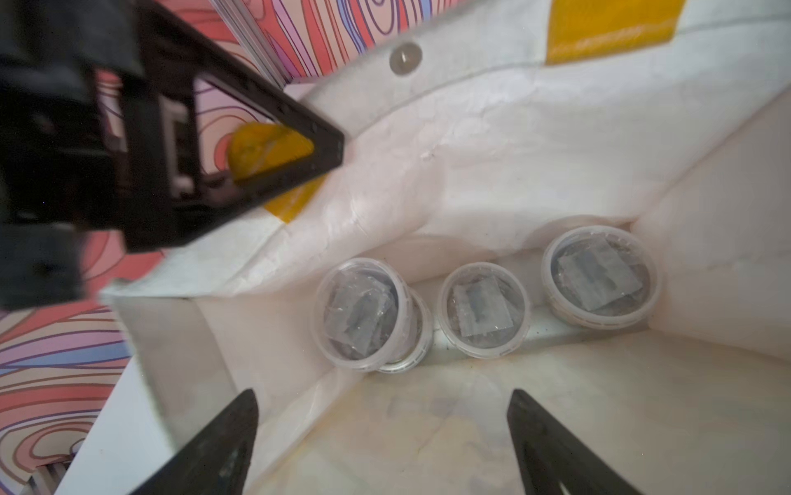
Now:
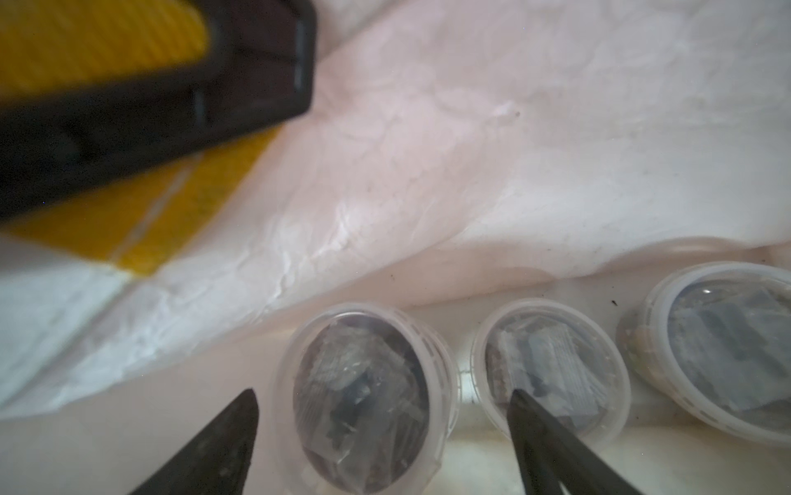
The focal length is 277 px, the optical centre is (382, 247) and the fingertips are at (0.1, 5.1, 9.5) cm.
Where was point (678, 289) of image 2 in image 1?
[557, 245]
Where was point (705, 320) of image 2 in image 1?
[574, 262]
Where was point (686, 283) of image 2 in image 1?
[560, 240]
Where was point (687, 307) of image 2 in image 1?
[565, 256]
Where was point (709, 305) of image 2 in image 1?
[576, 253]
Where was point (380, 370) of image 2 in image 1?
[373, 293]
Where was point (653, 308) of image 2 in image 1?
[544, 258]
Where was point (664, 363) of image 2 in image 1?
[551, 290]
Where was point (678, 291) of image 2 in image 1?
[557, 246]
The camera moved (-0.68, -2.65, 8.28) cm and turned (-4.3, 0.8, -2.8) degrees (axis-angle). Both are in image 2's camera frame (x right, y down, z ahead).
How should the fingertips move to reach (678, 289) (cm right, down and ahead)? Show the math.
Same point in image 1: (557, 245)
Lens distortion: small
With the camera's turn undone = (557, 245) rotated by (4.3, -0.8, 2.8) degrees = (552, 233)
Shift in x = 552 − 678 = -126 px
Pixels from centre = 552 − 382 = 170 px
Depth = (focal length × move right − pixels from centre × move ahead) ÷ shift = (277 × (-0.68) − 170 × 8.28) ÷ (-126) = (-188.36 − 1407.6) ÷ (-126) = -1595.96 ÷ (-126) = 12.7 cm
Right of the camera = (x − centre x) × depth ÷ focal length = (678 − 382) × 12.7 ÷ 277 = 13.6 cm
Down from the camera = (y − centre y) × depth ÷ focal length = (289 − 247) × 12.7 ÷ 277 = 1.9 cm
From the fingertips = (right, down, depth) − fingertips = (13.6, 1.9, 12.7) − (0.1, 5.1, 9.5) = (13.5, -3.2, 3.2) cm
Is that point where the fingertips would close? no
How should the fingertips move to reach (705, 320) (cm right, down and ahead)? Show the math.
Same point in image 1: (574, 262)
Lens distortion: small
With the camera's turn undone = (574, 262) rotated by (4.3, -0.8, 2.8) degrees = (567, 250)
Shift in x = 567 − 705 = -138 px
Pixels from centre = 567 − 382 = 185 px
Depth = (focal length × move right − pixels from centre × move ahead) ÷ shift = (277 × (-0.68) − 185 × 8.28) ÷ (-138) = (-188.36 − 1531.8) ÷ (-138) = -1720.16 ÷ (-138) = 12.5 cm
Right of the camera ≈ 14.7 cm
Down from the camera ≈ 3.1 cm
From the fingertips = (right, down, depth) − fingertips = (14.7, 3.1, 12.5) − (0.1, 5.1, 9.5) = (14.6, -2.0, 3.0) cm
Is that point where the fingertips would close? no
